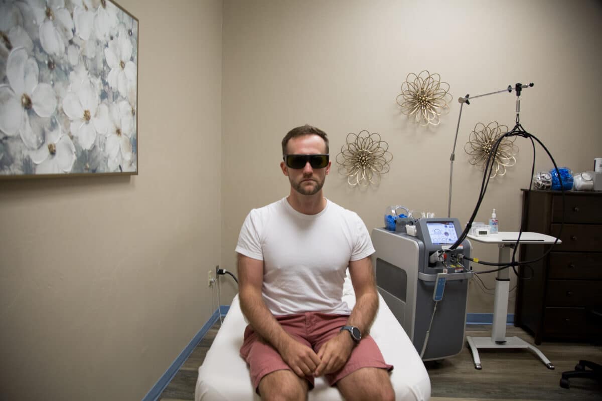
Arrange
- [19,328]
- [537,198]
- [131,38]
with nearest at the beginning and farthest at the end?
1. [19,328]
2. [131,38]
3. [537,198]

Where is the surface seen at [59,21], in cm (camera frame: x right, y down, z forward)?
(-73, -54, 110)

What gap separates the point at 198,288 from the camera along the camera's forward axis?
2488 millimetres

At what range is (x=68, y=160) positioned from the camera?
1.16m

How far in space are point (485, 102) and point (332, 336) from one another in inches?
90.8

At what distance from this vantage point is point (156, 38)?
5.92ft

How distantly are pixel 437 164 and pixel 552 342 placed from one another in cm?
149

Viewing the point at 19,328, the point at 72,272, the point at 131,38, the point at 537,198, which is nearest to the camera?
the point at 19,328

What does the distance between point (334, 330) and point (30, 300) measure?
3.23ft

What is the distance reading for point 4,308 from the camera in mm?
961

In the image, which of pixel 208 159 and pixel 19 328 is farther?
pixel 208 159

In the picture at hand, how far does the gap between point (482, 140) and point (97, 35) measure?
259 cm

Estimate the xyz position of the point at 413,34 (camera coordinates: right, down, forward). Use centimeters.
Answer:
(86, -127, 275)

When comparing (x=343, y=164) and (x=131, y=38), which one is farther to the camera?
(x=343, y=164)

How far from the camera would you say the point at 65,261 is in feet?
3.91

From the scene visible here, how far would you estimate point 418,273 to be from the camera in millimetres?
2074

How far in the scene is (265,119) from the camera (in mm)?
2832

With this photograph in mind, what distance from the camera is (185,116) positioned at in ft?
7.20

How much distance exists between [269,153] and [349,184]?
2.23ft

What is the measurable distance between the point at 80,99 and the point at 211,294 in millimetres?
1891

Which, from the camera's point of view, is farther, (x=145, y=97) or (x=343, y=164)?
(x=343, y=164)

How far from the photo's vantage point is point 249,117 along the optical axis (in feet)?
9.32

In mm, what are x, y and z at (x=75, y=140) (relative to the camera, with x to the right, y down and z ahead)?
(-745, -198, 1189)
